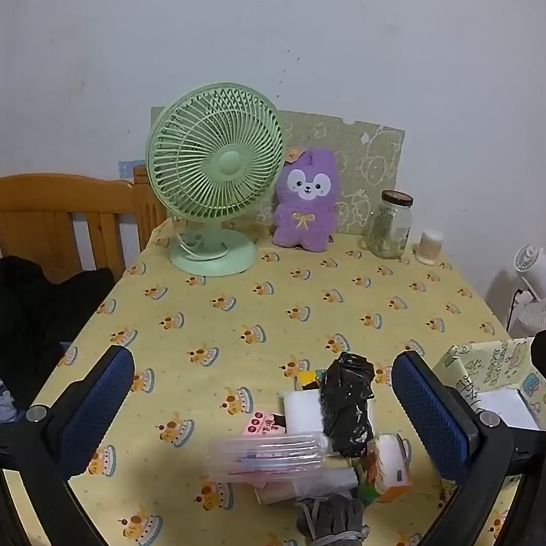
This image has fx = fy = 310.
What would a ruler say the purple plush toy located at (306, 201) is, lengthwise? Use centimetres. Taking its longest dimension, the purple plush toy located at (306, 201) measures about 22.3 centimetres.
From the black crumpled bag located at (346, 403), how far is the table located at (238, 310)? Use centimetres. The distance from the black crumpled bag located at (346, 403) to the table located at (238, 310) is 25.2 centimetres.
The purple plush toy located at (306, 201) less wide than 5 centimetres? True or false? False.
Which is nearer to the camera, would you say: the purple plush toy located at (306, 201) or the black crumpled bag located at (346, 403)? Comparing how far the purple plush toy located at (306, 201) and the black crumpled bag located at (346, 403) are from the camera, the nearer is the black crumpled bag.
